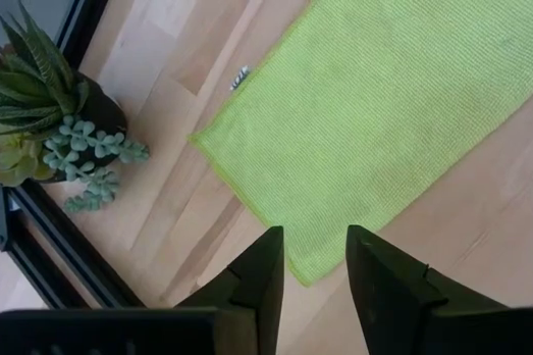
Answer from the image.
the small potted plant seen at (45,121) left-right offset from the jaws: left 18.5 centimetres
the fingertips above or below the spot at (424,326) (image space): above
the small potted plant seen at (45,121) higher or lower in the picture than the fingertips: higher
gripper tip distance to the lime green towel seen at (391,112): 14.8 centimetres
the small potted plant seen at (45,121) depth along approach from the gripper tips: 14.5 centimetres
